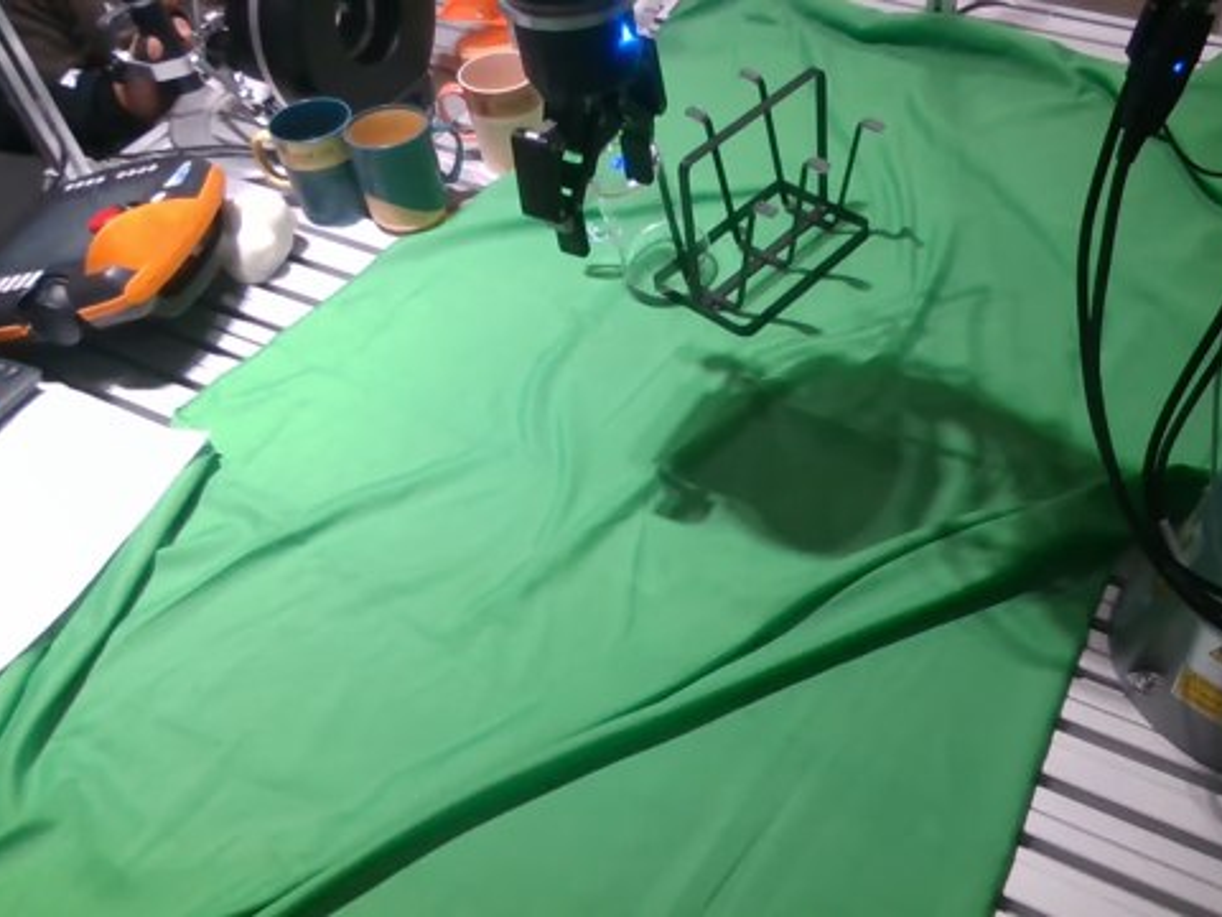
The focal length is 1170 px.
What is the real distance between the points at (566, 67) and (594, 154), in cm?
6.6
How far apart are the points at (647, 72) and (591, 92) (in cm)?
9.3
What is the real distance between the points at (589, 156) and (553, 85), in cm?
5.3
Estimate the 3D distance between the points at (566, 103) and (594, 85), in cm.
2.3
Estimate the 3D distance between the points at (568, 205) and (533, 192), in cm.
2.4
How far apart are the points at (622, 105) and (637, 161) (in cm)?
7.8
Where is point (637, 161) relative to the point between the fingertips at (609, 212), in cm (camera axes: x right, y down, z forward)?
1.9, -3.9, 1.1
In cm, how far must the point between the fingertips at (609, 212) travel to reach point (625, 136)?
5.6
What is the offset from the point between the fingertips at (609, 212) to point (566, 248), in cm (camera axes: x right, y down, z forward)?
-2.4, 3.3, -4.0
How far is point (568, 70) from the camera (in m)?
0.716
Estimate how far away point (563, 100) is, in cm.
73.2
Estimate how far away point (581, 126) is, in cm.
75.5
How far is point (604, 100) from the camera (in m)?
0.770
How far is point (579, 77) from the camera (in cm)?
72.0
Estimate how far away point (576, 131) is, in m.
0.751
